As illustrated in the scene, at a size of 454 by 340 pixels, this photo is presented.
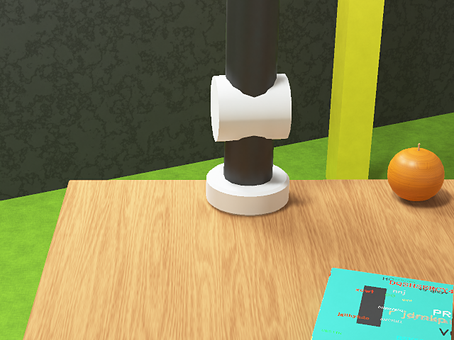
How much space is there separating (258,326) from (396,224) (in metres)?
0.303

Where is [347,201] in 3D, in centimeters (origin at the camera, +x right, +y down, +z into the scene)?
(16.7, 4.3, 121.0)

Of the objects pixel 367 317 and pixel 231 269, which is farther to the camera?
pixel 231 269

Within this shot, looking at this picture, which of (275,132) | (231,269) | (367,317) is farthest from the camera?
(275,132)

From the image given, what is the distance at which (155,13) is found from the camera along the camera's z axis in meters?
3.292

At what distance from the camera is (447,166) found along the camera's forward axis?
3637 millimetres

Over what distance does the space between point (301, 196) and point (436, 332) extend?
0.386 metres

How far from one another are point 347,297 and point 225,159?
319 mm

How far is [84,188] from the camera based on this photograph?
48.55 inches

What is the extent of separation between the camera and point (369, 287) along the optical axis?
3.109 ft

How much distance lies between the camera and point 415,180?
1174 mm

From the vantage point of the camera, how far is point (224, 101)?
3.645 ft

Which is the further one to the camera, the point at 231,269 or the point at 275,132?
the point at 275,132

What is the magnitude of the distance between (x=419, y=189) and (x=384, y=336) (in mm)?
358

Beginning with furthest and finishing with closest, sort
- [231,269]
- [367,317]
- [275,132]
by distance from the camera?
1. [275,132]
2. [231,269]
3. [367,317]

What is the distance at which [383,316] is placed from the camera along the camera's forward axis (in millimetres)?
896

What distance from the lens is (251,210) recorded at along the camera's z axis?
115.7 cm

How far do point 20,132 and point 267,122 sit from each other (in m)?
2.244

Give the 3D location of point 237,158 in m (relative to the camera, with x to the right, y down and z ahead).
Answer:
(0.014, -0.015, 1.157)

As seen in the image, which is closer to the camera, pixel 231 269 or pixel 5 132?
pixel 231 269

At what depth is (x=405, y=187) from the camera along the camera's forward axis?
1.183 m

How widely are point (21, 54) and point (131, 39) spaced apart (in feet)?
1.371

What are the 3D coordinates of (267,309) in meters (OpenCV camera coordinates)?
(0.045, 0.154, 0.963)
